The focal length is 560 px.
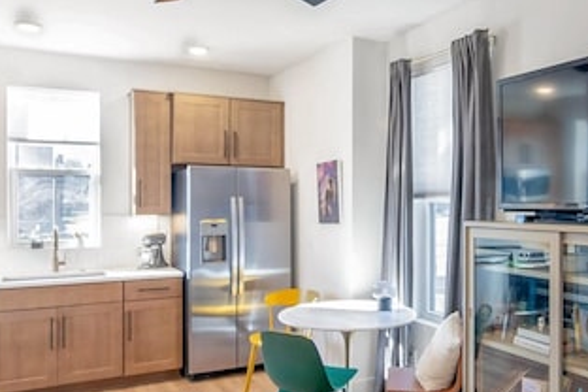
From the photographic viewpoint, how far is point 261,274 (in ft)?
16.6

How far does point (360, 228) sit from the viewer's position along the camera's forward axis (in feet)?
14.0

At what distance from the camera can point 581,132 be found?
2249mm

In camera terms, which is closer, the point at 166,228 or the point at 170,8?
the point at 170,8

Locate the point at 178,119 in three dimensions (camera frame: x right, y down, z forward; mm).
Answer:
(-971, -675, 5220)

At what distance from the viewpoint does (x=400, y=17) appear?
3.75m

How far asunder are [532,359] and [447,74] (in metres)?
1.97

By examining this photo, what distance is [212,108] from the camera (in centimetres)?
530

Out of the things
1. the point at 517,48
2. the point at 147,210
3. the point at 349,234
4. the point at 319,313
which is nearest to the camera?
the point at 517,48

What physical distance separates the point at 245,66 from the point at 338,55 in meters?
1.26

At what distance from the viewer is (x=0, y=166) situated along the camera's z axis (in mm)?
5117

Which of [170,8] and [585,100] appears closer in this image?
[585,100]

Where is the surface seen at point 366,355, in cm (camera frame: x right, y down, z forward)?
(57, 121, 426)

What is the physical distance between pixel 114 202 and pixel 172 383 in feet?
5.44

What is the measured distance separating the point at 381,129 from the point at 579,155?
216cm

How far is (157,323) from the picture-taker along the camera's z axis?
497 centimetres

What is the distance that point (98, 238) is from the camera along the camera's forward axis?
210 inches

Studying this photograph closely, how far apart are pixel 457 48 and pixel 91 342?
3.59 meters

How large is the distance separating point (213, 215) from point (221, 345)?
1097 millimetres

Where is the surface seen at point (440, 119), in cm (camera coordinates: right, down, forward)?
(100, -52, 371)

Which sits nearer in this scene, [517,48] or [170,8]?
[517,48]

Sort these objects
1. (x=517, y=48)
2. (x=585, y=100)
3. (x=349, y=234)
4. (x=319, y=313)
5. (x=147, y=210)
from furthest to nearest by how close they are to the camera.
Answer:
(x=147, y=210)
(x=349, y=234)
(x=319, y=313)
(x=517, y=48)
(x=585, y=100)

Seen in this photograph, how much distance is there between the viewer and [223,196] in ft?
16.3
